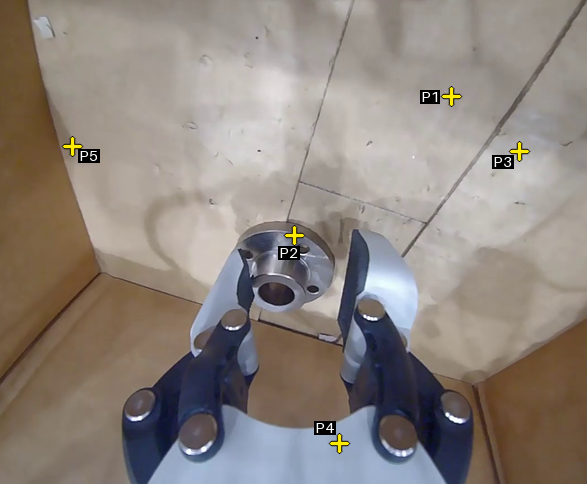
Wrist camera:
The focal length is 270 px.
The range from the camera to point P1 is 8.8cm.
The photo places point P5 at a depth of 13.4cm.
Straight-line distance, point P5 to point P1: 17.0cm.
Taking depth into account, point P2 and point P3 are 9.9cm apart.
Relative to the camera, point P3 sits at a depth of 9.3cm.
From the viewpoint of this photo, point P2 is 13.2cm away.
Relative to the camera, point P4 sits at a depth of 5.9cm.
